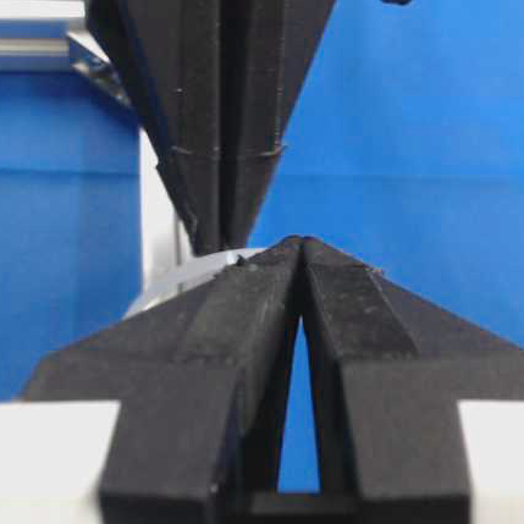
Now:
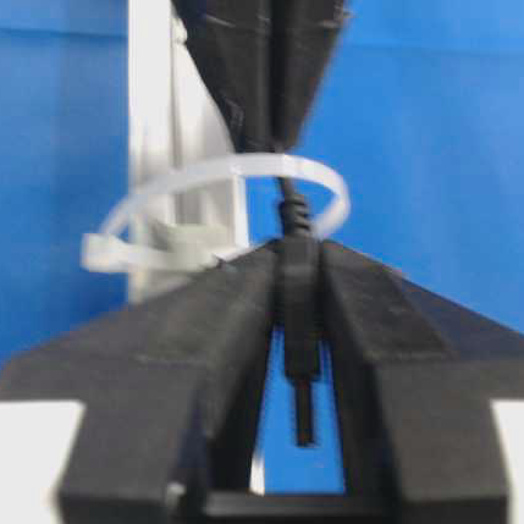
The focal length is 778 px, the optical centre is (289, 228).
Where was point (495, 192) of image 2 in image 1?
[446, 291]
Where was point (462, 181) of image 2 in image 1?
[418, 283]
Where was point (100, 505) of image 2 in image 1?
on the gripper
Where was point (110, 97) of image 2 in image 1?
[120, 222]
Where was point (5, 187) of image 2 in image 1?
[32, 297]
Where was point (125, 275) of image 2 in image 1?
hidden
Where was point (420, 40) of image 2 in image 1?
[378, 170]
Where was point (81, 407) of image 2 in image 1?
on the gripper
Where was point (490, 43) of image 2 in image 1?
[437, 171]
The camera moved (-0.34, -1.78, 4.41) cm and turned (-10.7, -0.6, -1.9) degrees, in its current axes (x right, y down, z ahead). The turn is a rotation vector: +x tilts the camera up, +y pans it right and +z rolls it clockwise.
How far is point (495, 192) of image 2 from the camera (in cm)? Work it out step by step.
Same point in image 1: (446, 291)
Lens distortion: small
Corrected for the turn = (446, 291) rotated by (10.7, 0.6, 1.9) degrees = (455, 151)
Disparity in y = 151 - 192 = -41 px
Pixels from centre = 151 - 228 = -77 px
Depth = (focal length × move down - pixels from centre × move ahead) / disparity = (778 × (-1.78) - (-77) × 4.41) / (-41) = (-1384.84 - (-339.57)) / (-41) = -1045.27 / (-41) = 25.5 cm
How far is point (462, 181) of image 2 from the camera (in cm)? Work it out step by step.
Same point in image 1: (418, 283)
Lens distortion: small
Corrected for the turn = (418, 283) rotated by (10.7, 0.6, 1.9) degrees = (427, 142)
Disparity in y = 142 - 181 = -39 px
Pixels from centre = 142 - 228 = -86 px
Depth = (focal length × move down - pixels from centre × move ahead) / disparity = (778 × (-1.78) - (-86) × 4.41) / (-39) = (-1384.84 - (-379.26)) / (-39) = -1005.58 / (-39) = 25.8 cm
